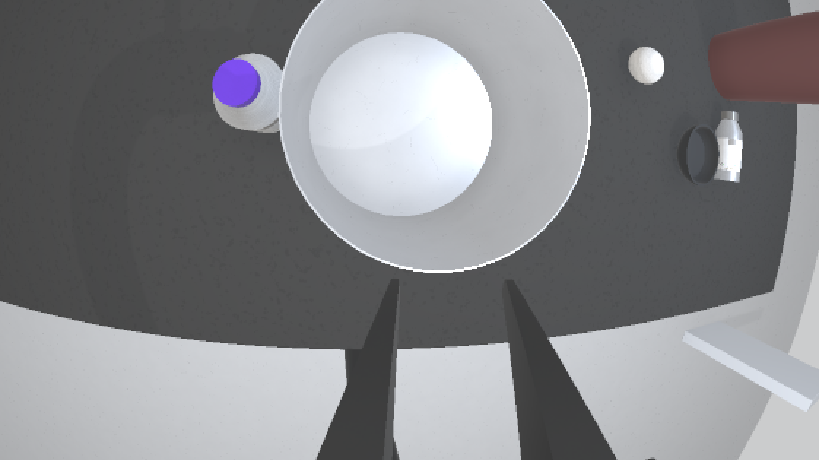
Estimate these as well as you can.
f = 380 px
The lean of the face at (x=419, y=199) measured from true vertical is 90 deg.
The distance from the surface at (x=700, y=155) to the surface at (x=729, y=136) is 6.1 cm.
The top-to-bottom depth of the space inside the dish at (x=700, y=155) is 2.3 cm.
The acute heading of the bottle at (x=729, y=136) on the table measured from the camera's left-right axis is 87 deg.
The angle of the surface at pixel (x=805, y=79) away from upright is 2 deg.
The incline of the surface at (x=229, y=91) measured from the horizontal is 0 deg.
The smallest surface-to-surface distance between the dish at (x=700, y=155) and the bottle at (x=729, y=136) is 1.2 cm.
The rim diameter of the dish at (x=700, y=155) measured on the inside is 8.3 cm.
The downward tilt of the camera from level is 73 deg.
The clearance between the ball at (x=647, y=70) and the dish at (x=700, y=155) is 9.5 cm.
